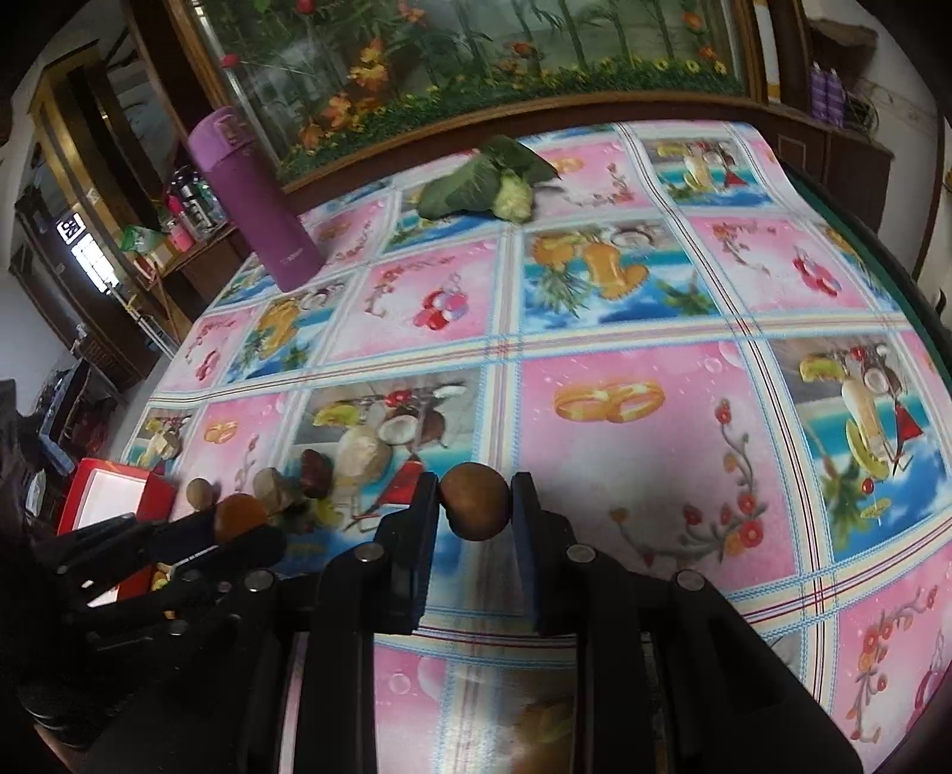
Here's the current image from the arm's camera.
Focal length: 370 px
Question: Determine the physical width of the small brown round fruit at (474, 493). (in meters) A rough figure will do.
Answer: About 0.02 meters

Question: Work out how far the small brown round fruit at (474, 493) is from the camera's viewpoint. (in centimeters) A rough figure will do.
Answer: About 11 centimeters

